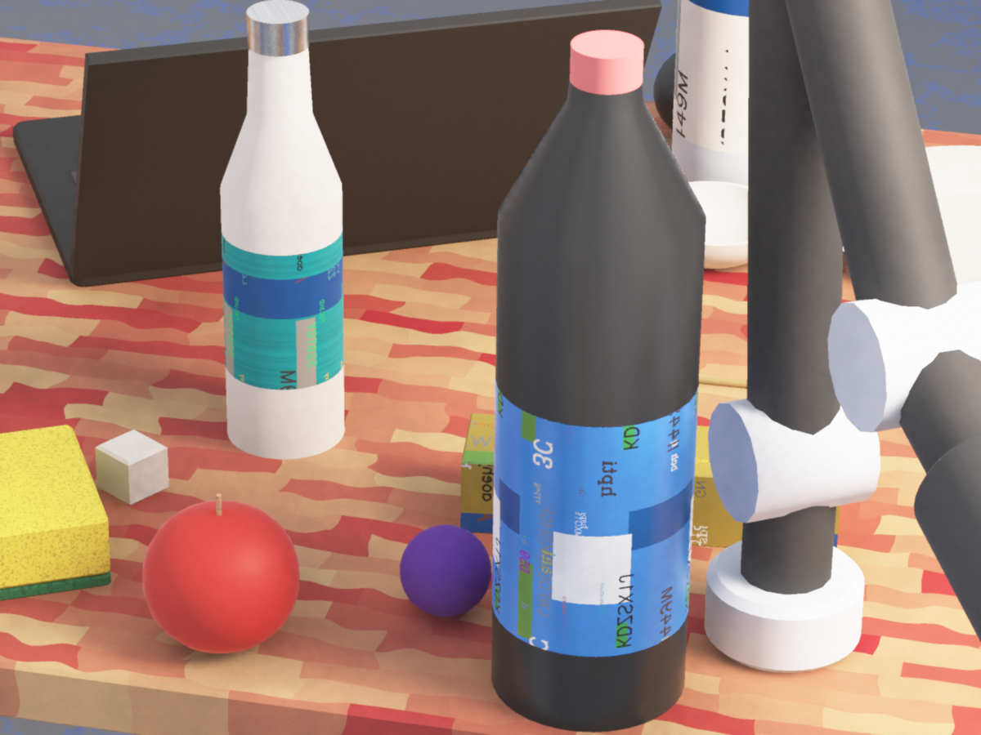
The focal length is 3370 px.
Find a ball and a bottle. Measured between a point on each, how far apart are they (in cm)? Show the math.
Ball: at (445, 571), depth ~ 154.9 cm
Bottle: at (282, 254), depth ~ 164.8 cm
Gap across the image ~ 17.0 cm
Depth gap = 164.8 - 154.9 = 9.9 cm
Straight-line distance = sqrt(gap across the image**2 + depth gap**2) = sqrt(17.0**2 + 9.9**2) = 19.7 cm
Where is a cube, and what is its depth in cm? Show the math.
Pixel: (132, 467)
Opposite edges: (97, 482), (167, 451)
Apparent size = sqrt((167 - 97)**2 + (482 - 451)**2) = 77 px
Physical size ~ 3.9 cm
Distance from the camera = focal length * physical size / apparent size = 3370 * 3.9 / 77 = 170.7 cm
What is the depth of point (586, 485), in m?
1.433
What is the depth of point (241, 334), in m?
1.677
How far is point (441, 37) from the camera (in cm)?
176.0
